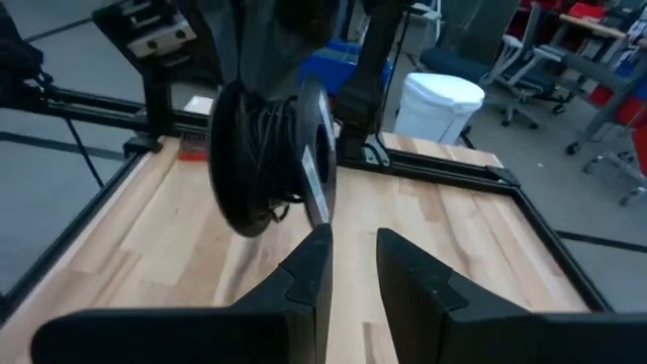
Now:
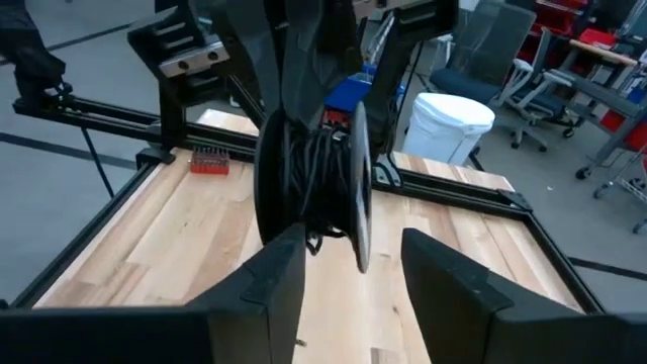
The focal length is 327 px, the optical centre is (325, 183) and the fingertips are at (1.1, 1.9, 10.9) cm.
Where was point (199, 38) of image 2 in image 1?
[167, 17]
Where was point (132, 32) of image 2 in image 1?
[99, 11]
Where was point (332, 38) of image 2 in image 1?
[299, 13]
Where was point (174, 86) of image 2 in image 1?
[147, 67]
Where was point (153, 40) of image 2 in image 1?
[121, 20]
